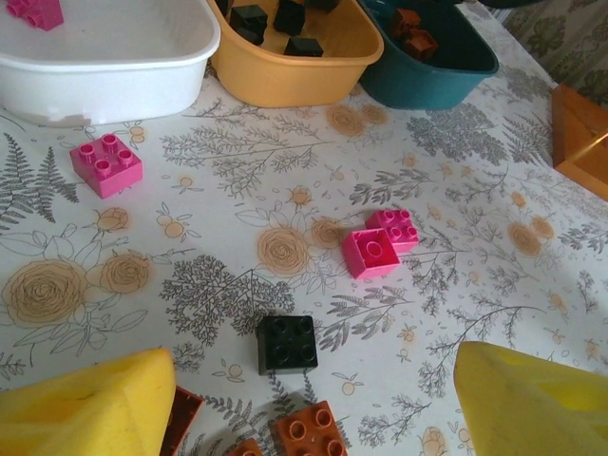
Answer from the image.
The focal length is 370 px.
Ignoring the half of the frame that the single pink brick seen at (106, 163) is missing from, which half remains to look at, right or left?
left
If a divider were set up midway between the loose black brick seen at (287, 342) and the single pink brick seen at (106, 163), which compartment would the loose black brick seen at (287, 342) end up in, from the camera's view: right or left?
right
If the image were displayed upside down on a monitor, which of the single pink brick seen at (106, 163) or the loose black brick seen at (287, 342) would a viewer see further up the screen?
the loose black brick
